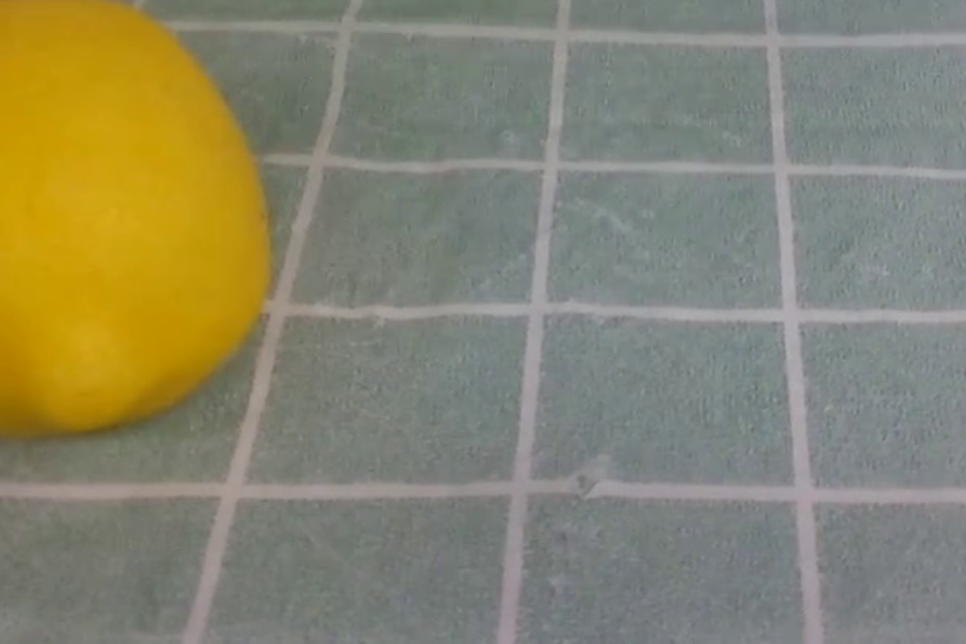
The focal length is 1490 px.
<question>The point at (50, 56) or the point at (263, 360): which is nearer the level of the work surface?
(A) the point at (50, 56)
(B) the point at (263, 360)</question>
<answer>B</answer>
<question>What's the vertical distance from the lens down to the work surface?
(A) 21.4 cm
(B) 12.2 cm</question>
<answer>A</answer>
